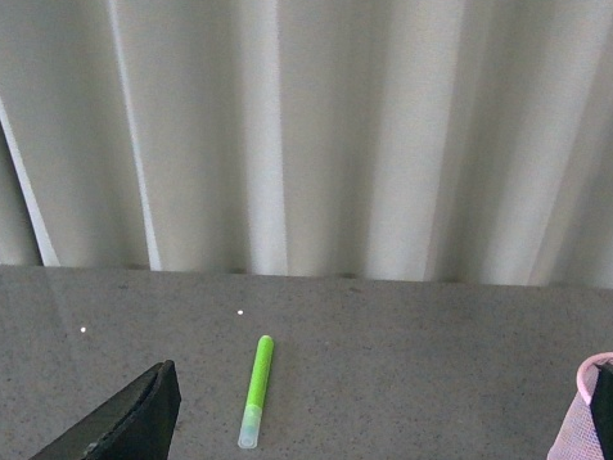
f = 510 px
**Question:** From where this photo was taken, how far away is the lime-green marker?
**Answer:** Somewhere near 0.438 meters.

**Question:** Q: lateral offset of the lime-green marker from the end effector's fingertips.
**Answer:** Something like 0.080 meters left.

